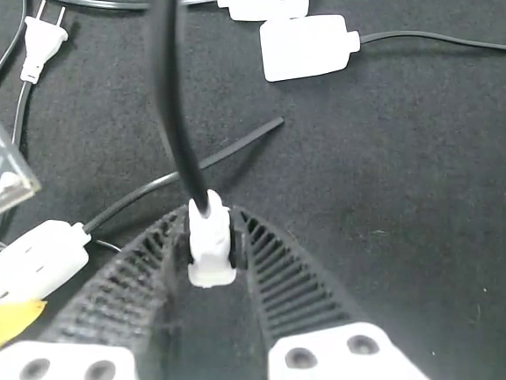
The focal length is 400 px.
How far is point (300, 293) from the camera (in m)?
0.092
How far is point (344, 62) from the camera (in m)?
0.227
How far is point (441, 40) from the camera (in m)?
0.236
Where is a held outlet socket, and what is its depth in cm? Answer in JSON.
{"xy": [32, 260], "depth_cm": 19.9}
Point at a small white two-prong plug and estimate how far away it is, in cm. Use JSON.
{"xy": [207, 244], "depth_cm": 11.8}
